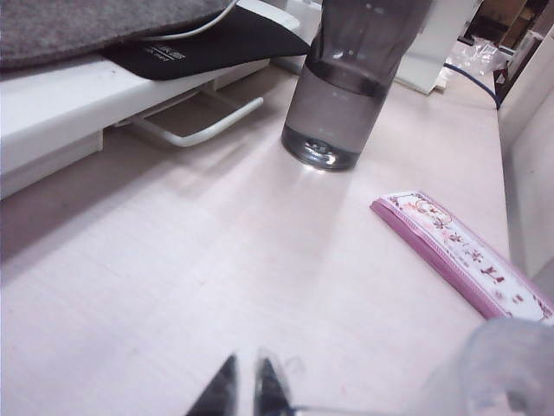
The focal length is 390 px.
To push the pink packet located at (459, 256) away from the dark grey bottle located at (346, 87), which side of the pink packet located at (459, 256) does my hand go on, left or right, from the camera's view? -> Left
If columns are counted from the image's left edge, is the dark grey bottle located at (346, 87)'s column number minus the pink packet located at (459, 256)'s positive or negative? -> Negative
